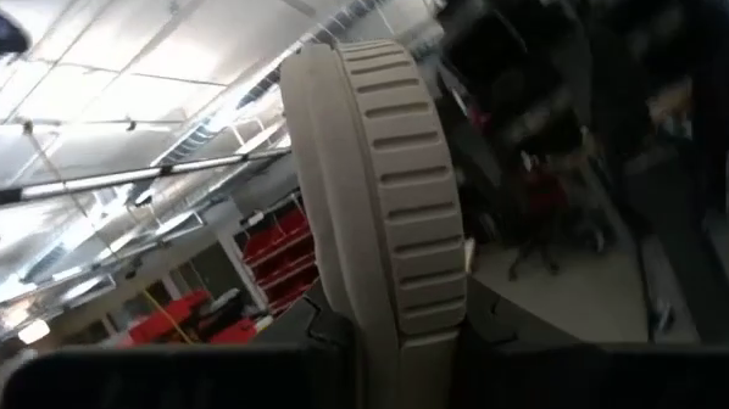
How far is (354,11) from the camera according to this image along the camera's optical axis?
3700 mm

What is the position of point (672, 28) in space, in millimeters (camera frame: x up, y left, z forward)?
(96, -167, 214)

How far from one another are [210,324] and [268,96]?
2.80 metres

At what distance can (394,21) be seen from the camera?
4127 millimetres

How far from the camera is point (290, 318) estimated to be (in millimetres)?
67

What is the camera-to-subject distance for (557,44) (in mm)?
238

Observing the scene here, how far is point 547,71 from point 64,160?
457.1 centimetres

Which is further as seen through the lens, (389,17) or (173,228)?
(173,228)

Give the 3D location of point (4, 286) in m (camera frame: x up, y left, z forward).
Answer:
(-0.868, 3.802, 4.049)

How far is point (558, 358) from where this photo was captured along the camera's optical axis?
42 mm

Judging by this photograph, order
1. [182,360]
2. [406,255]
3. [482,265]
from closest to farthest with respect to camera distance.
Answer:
1. [182,360]
2. [406,255]
3. [482,265]

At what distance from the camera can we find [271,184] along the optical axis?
16.677 ft

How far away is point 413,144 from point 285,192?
5095mm

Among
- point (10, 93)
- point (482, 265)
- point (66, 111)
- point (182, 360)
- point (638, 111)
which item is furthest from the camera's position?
point (482, 265)

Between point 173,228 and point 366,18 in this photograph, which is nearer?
point 366,18

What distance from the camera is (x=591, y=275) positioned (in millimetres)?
2746

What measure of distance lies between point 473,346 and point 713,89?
7.048ft

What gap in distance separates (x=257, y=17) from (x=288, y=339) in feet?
12.75

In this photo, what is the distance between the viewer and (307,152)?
0.07m

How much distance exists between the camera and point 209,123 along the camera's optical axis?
4184mm

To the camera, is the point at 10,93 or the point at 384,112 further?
the point at 10,93

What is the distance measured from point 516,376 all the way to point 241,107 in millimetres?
4511

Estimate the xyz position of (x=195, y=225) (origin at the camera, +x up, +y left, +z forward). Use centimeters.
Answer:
(-27.2, 216.9, 501.0)
